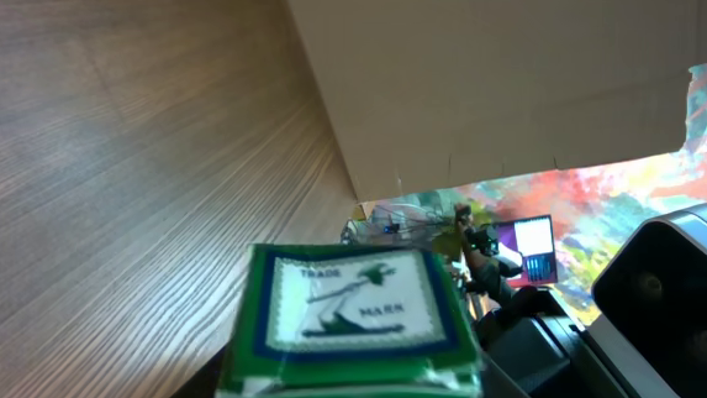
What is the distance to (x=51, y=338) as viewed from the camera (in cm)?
34.2

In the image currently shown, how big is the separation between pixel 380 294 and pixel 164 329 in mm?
455

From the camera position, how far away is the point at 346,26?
77.1cm

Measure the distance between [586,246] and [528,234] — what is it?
0.395 metres

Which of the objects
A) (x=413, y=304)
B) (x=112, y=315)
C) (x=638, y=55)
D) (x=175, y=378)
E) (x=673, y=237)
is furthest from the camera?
(x=638, y=55)

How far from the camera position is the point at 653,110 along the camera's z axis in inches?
27.81

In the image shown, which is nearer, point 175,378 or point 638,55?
point 175,378

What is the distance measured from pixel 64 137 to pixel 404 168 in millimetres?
663

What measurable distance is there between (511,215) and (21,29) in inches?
106.91

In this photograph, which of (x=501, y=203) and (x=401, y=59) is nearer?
(x=401, y=59)

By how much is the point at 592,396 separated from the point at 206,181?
0.496 meters

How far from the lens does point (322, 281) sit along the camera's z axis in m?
0.071

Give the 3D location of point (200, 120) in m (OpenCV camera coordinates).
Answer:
(-0.204, -0.104, 0.532)

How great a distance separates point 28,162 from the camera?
34.1 centimetres

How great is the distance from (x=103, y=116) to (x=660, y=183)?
2548 mm

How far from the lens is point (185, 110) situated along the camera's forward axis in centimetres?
51.1

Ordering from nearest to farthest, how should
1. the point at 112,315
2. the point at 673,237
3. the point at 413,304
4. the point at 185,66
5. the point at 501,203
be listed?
1. the point at 413,304
2. the point at 673,237
3. the point at 112,315
4. the point at 185,66
5. the point at 501,203

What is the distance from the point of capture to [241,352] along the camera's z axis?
0.202ft

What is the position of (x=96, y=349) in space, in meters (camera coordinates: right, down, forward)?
(-0.243, 0.142, 0.376)

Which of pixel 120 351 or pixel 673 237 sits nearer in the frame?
pixel 673 237

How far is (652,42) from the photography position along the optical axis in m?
0.653

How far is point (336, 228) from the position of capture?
0.861 m

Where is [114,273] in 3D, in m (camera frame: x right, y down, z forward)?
(-0.241, 0.075, 0.400)
